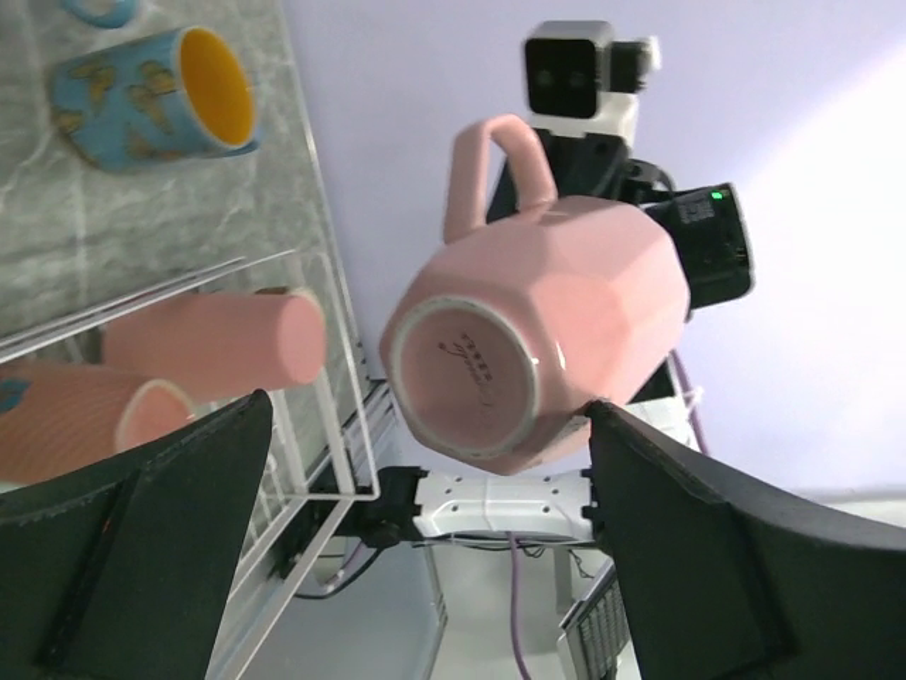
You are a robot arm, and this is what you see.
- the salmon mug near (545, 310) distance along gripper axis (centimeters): 1.4
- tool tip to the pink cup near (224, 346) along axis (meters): 0.140
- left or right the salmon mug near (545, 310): right
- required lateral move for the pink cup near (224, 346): left
